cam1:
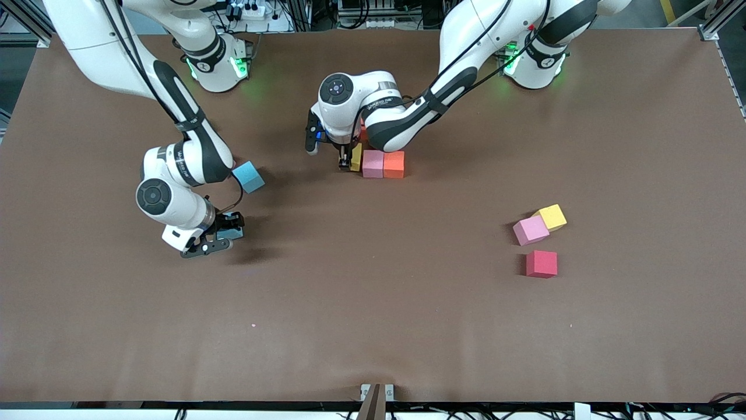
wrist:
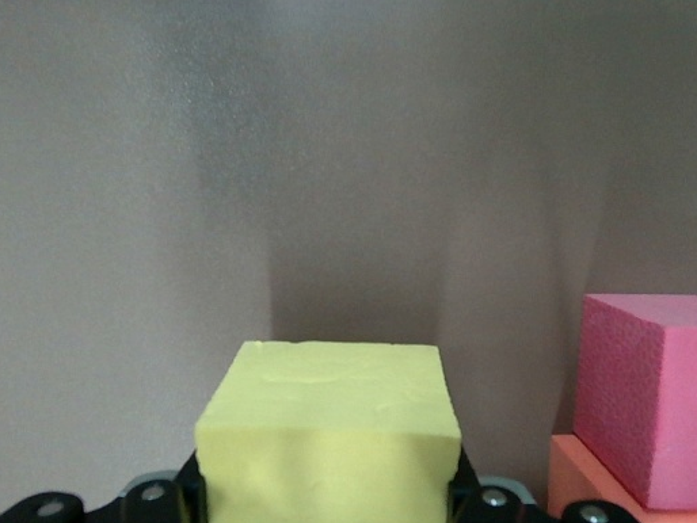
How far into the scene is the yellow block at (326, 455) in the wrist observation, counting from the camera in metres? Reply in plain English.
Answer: 0.122 metres.
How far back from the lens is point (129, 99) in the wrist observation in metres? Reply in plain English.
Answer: Close to 0.197 metres.
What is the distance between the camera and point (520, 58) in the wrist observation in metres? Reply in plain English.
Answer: 0.202 metres, roughly.
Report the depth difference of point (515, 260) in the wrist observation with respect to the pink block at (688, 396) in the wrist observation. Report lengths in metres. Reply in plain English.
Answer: Just about 0.053 metres.
